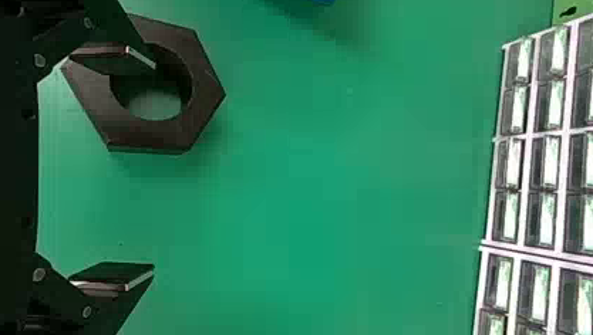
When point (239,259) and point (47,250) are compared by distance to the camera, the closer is point (47,250).
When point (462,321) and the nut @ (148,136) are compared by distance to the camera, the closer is the nut @ (148,136).
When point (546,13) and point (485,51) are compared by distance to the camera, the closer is point (485,51).
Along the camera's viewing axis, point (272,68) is 289 millimetres out.
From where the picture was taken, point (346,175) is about 330 millimetres away.
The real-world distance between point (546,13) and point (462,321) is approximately 586 millimetres.
